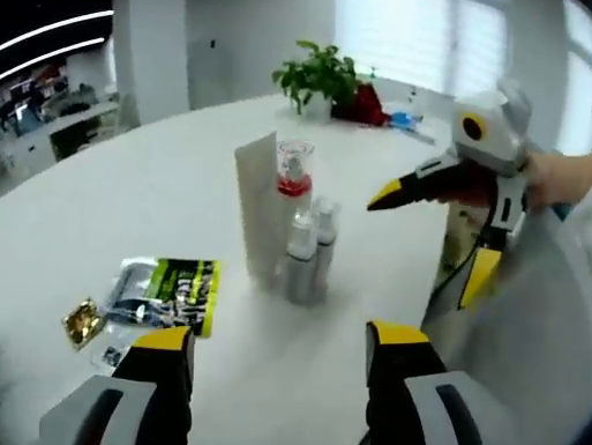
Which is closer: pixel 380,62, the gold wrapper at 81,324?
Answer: the gold wrapper at 81,324
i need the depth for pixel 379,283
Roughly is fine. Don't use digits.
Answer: thirteen inches
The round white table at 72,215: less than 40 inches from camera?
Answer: yes
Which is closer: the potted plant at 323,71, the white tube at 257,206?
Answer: the white tube
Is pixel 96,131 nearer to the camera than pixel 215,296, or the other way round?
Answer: pixel 215,296
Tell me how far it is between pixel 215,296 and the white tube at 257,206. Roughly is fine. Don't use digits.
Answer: six inches
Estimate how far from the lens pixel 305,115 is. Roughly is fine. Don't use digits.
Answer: forty-one inches
